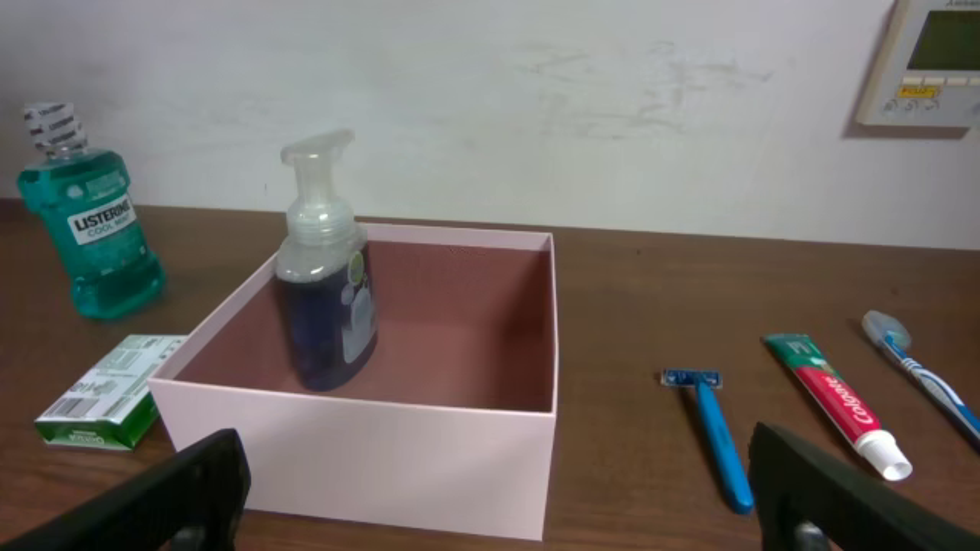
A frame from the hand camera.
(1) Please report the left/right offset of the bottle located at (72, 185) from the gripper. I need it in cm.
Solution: 32.6 cm left
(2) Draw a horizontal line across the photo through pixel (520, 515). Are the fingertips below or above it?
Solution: above
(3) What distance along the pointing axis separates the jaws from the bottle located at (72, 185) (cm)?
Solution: 30.5 cm
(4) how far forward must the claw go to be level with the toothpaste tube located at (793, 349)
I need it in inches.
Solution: 10.3 in
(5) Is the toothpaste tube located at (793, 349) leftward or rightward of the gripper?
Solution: right
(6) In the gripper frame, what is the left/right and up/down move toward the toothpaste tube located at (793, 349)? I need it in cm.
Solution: 24.2 cm right and 14.6 cm down
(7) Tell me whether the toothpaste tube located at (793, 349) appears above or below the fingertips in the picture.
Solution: above
